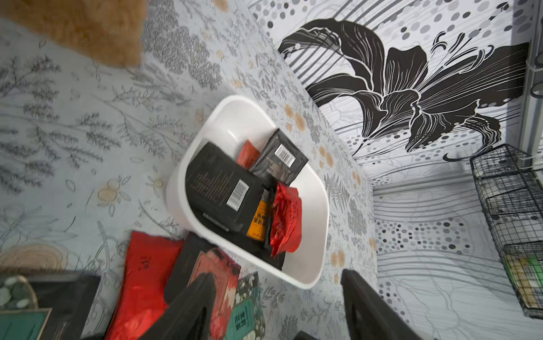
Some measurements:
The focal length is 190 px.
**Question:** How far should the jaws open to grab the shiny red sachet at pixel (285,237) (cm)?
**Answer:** Approx. 3.8 centimeters

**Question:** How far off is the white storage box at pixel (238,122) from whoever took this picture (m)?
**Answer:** Approx. 0.261 meters

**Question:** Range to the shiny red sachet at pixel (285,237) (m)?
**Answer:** Approx. 0.247 meters

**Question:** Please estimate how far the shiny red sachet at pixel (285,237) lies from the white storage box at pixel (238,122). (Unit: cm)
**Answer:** Approx. 15.7 centimeters

